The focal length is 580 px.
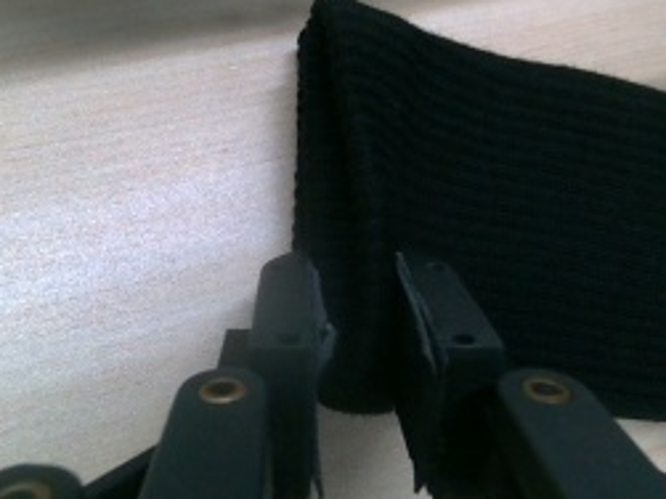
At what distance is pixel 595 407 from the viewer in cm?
6.8

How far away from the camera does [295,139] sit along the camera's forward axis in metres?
0.112

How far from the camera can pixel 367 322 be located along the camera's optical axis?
0.310 feet

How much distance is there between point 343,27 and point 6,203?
0.069 metres

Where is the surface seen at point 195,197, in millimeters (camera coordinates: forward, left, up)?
(112, 27, 10)

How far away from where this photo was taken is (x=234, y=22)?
0.122 metres

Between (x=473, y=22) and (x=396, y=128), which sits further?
(x=473, y=22)

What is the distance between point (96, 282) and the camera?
0.104 metres

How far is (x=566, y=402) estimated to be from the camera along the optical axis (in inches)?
2.72

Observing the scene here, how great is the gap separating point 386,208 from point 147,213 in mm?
46

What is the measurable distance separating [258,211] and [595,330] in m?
0.068

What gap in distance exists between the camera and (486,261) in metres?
0.104

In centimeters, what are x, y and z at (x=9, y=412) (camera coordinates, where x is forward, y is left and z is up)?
(9.6, 5.7, -2.9)

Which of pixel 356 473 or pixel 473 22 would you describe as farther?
pixel 473 22

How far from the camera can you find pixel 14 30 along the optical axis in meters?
0.109

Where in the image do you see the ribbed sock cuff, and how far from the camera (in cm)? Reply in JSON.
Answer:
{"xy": [598, 211], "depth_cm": 11.8}

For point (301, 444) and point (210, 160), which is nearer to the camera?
point (301, 444)

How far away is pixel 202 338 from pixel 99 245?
2.6 centimetres
